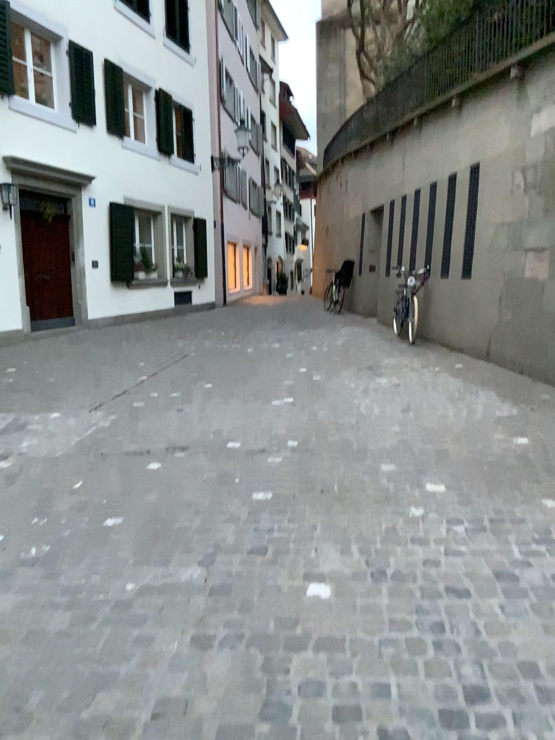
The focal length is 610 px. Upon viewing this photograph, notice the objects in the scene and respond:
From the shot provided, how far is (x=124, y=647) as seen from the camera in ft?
6.97

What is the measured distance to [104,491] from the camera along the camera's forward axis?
3711 mm

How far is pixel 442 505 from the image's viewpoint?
3.28 meters

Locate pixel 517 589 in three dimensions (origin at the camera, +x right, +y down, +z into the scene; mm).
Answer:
(949, 897, 2418)

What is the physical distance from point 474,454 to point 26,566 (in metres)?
2.83

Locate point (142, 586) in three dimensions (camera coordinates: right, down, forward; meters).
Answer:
(-0.56, 0.93, 2.54)

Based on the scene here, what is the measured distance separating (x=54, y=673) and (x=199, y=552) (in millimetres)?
913

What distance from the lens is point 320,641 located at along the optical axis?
2117 millimetres

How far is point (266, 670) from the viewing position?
6.47 feet

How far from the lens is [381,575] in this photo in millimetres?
2559

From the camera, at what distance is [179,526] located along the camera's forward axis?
313cm

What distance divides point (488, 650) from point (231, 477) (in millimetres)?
2087

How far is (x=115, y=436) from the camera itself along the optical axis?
490 centimetres

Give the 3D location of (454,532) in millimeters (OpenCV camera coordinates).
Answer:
(855, 819, 2959)

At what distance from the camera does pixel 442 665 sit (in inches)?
77.7

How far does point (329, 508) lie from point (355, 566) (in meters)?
0.66
